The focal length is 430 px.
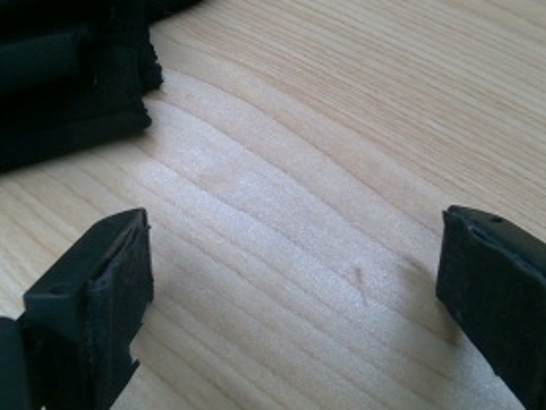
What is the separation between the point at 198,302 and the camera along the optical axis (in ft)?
0.338

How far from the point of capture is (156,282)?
10.5cm

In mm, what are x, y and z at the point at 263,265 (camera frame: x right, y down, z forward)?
(-3, 15, 108)

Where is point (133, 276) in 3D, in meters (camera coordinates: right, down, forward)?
(-0.025, 0.013, 0.077)

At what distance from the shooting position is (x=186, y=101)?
0.135 metres

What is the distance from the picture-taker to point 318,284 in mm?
106

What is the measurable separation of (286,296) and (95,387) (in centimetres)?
5.2

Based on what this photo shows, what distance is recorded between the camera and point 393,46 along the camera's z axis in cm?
15.0

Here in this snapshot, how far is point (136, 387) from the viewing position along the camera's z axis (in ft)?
0.305

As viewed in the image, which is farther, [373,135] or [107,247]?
[373,135]

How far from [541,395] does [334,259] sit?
2.10 inches

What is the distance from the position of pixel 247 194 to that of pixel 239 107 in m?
0.032

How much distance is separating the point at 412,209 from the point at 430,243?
0.010 m

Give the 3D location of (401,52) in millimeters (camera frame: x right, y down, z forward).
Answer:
(44, -53, 149)

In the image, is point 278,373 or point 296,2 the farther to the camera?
point 296,2

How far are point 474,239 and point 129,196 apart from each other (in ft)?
0.281

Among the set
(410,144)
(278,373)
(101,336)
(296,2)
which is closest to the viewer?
(101,336)

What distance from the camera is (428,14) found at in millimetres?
160

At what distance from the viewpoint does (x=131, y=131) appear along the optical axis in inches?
4.92

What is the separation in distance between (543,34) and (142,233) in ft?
0.516

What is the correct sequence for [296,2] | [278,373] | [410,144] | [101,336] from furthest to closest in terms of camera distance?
[296,2]
[410,144]
[278,373]
[101,336]

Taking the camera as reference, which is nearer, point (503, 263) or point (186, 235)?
point (503, 263)

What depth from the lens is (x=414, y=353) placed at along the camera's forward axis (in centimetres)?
9.9
